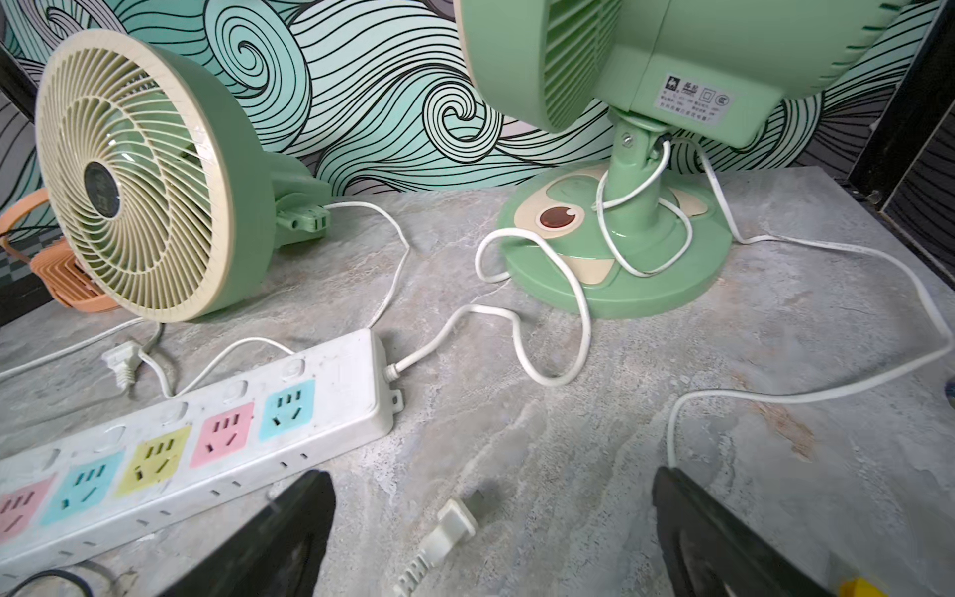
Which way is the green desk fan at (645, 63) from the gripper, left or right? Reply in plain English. Right, as far as I can tell.
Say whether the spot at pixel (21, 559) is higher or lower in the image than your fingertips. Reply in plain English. The spot at pixel (21, 559) is lower in the image.
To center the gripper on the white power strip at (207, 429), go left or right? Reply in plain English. Should be left.
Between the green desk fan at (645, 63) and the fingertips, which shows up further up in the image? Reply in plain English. The green desk fan at (645, 63) is further up in the image.
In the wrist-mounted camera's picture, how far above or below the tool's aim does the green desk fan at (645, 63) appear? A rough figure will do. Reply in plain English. 11 centimetres up relative to the gripper axis.
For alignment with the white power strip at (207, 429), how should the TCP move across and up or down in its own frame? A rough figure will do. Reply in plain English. It's 20 centimetres left and 10 centimetres down.
